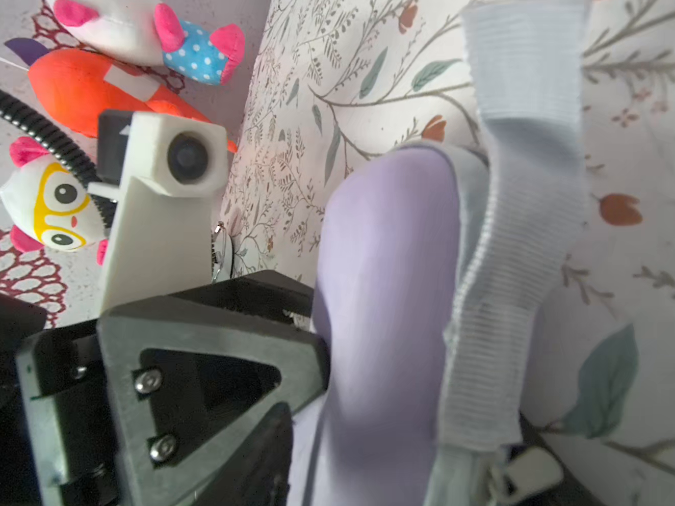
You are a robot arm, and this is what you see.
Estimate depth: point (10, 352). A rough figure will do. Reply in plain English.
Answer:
Roughly 16 cm.
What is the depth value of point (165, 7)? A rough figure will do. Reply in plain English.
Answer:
Roughly 44 cm.
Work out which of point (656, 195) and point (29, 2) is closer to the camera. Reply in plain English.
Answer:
Point (656, 195) is nearer the lens.
